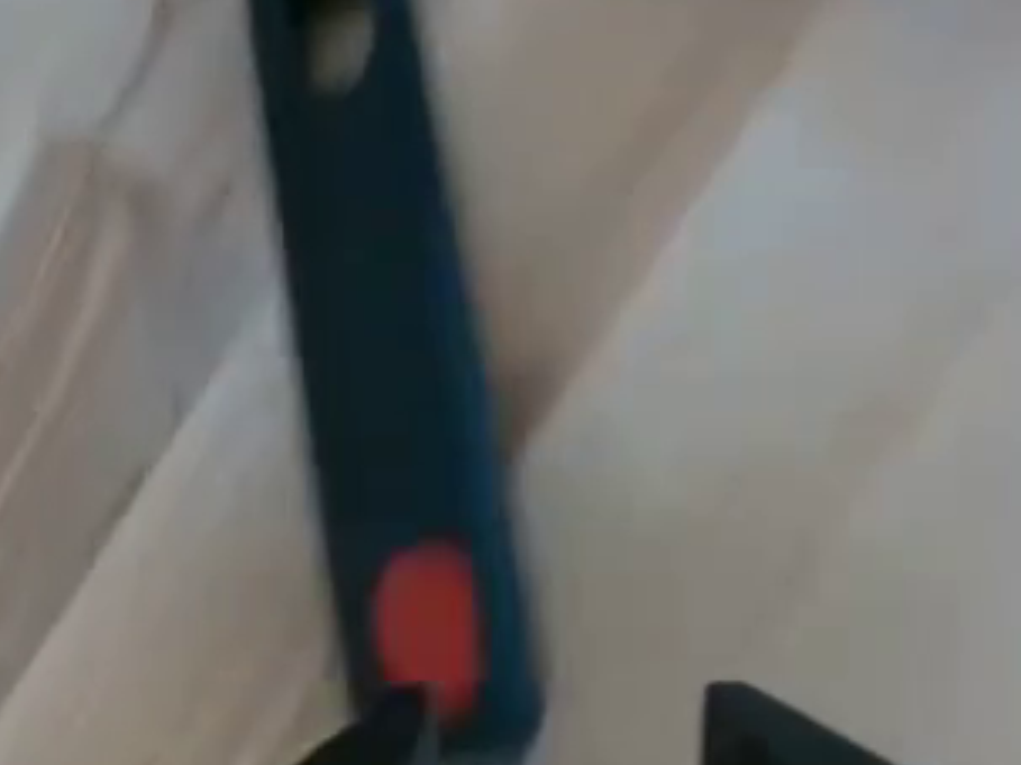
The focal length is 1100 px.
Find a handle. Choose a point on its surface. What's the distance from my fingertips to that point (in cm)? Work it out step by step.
Where the fingertips would meet: at (580, 734), depth ≈ 11.0 cm
Handle: at (392, 369), depth ≈ 13.8 cm
Forward = object depth - fingertip depth = 13.8 - 11.0 = 2.8 cm
Right of the fingertips ≈ -2.1 cm
Down from the fingertips ≈ -4.1 cm
Straight-line distance = sqrt(forward^2 + right^2 + down^2) = sqrt(2.8^2 + (-2.1)^2 + (-4.1)^2) = 5.4 cm
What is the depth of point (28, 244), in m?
0.158
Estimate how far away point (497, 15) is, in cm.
15.5
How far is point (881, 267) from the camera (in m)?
0.156
